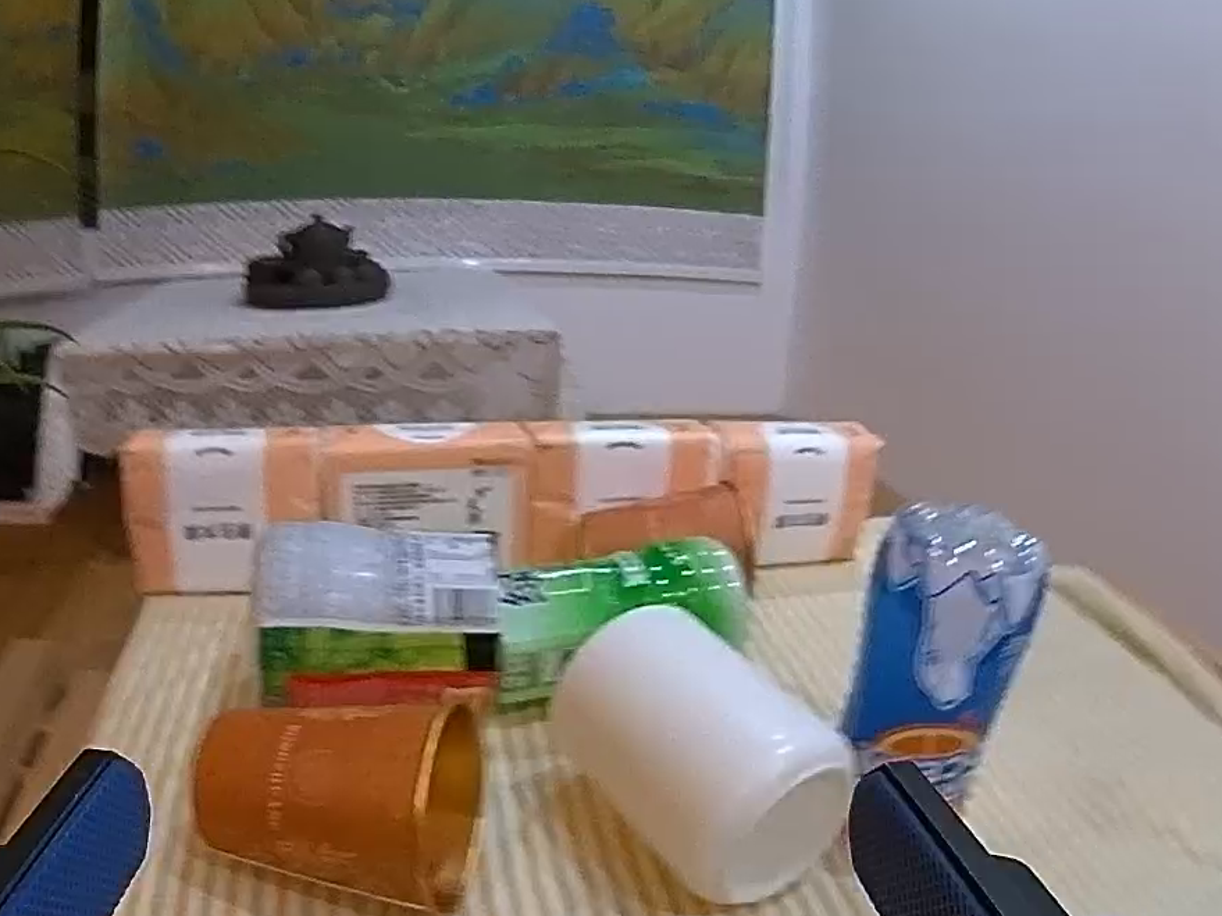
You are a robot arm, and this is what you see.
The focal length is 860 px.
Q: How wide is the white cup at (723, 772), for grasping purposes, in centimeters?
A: 6.7
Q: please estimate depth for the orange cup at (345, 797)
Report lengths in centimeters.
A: 23.6
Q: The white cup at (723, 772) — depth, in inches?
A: 9.6
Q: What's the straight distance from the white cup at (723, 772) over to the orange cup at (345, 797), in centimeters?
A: 11.3
